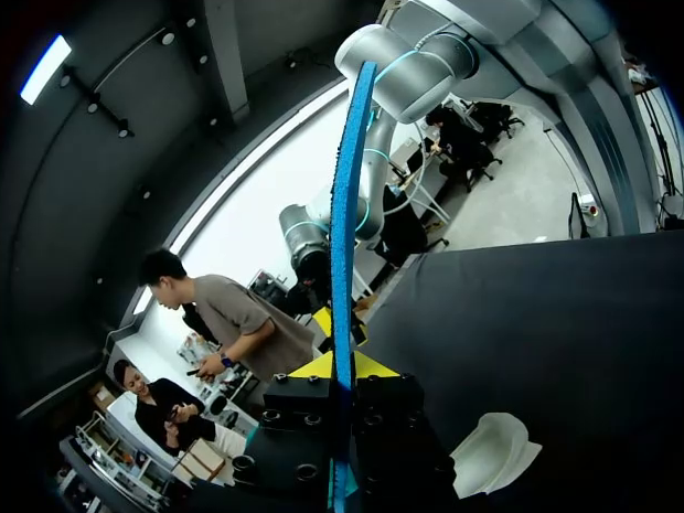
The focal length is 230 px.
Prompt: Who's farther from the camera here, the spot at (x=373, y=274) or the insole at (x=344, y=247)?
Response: spot at (x=373, y=274)

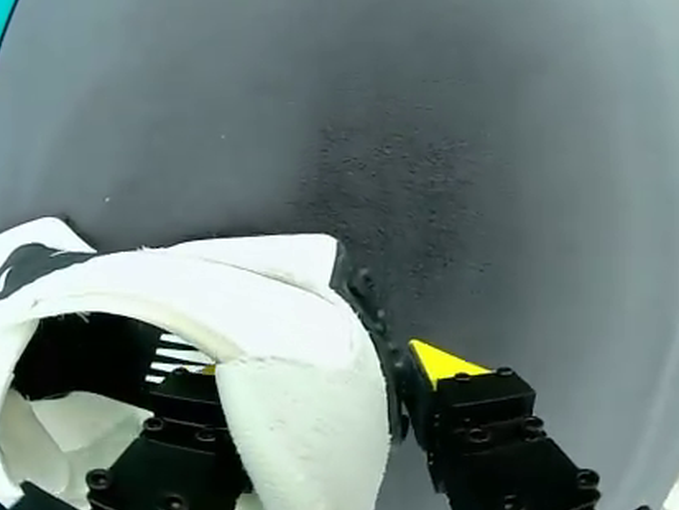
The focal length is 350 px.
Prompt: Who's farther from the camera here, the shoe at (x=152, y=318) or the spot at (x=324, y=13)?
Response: spot at (x=324, y=13)

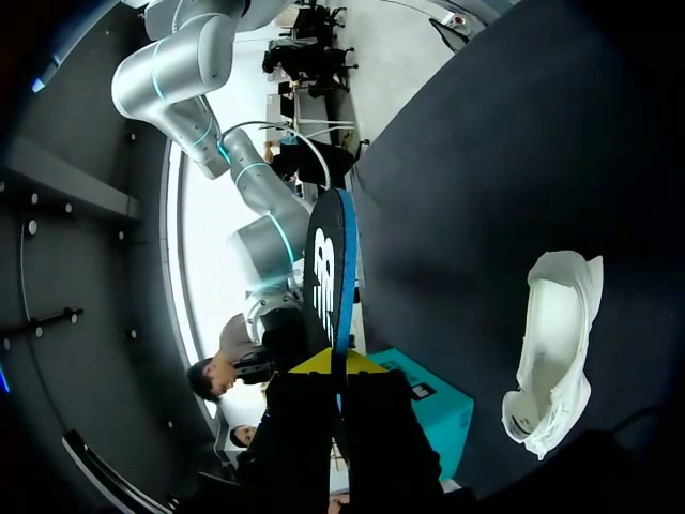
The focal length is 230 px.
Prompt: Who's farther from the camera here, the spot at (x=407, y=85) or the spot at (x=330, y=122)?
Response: spot at (x=330, y=122)

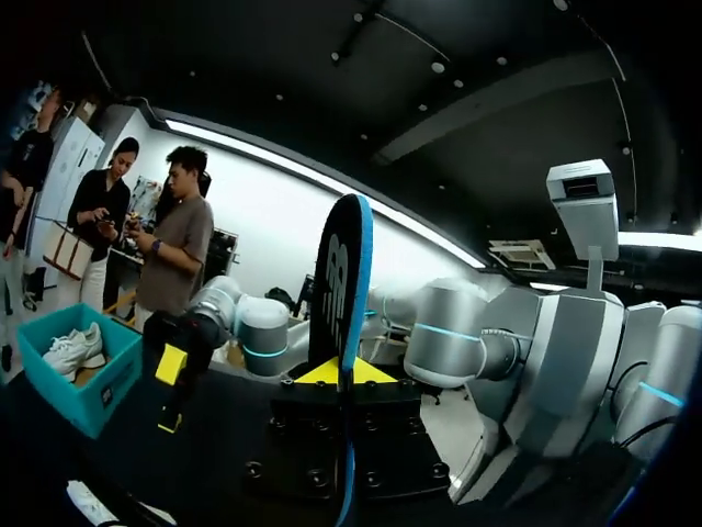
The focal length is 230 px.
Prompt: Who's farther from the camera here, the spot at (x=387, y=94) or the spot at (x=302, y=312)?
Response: spot at (x=302, y=312)

